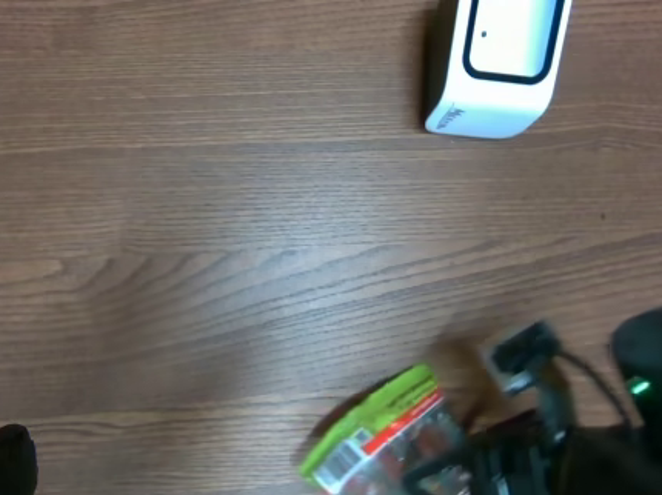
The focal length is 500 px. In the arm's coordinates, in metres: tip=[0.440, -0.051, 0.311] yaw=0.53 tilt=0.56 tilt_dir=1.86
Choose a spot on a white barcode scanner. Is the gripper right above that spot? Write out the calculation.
White barcode scanner: pixel (496, 39)
Going straight down, the gripper lands at: (233, 350)
Gap right in the picture: about 0.191 m
Gap up in the picture: about 0.238 m
Picture right, in the arm's axes = (cos(yaw), sin(yaw)) = (cos(0.53), sin(0.53)) = (0.863, 0.506)
Picture up, in the arm's axes = (-sin(yaw), cos(yaw)) = (-0.506, 0.863)
Move = gap right * picture right + gap up * picture up = 0.191 * (0.863, 0.506) + 0.238 * (-0.506, 0.863) = (0.044, 0.302) m
Goal = tip + move = (0.440, -0.051) + (0.044, 0.302) = (0.484, 0.251) m
Distance to move = sqrt(0.044^2 + 0.302^2) = 0.305 m
Lined up (within 0.02 m)? 0.305 >= 0.02, so no
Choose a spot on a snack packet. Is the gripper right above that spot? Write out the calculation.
Snack packet: pixel (397, 429)
Going straight down, the gripper lands at: (233, 350)
Gap right in the picture: about 0.123 m
Gap up in the picture: about -0.057 m
Picture right, in the arm's axes = (cos(yaw), sin(yaw)) = (cos(0.53), sin(0.53)) = (0.863, 0.506)
Picture up, in the arm's axes = (-sin(yaw), cos(yaw)) = (-0.506, 0.863)
Move = gap right * picture right + gap up * picture up = 0.123 * (0.863, 0.506) + (-0.057) * (-0.506, 0.863) = (0.135, 0.013) m
Goal = tip + move = (0.440, -0.051) + (0.135, 0.013) = (0.575, -0.038) m
Distance to move = sqrt(0.135^2 + 0.013^2) = 0.136 m
Lined up (within 0.02 m)? 0.136 >= 0.02, so no
